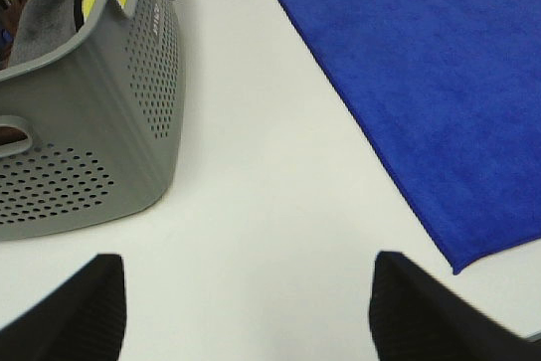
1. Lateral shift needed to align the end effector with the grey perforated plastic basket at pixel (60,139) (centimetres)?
left by 13.4 cm
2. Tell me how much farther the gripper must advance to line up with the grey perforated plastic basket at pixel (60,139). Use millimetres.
247 mm
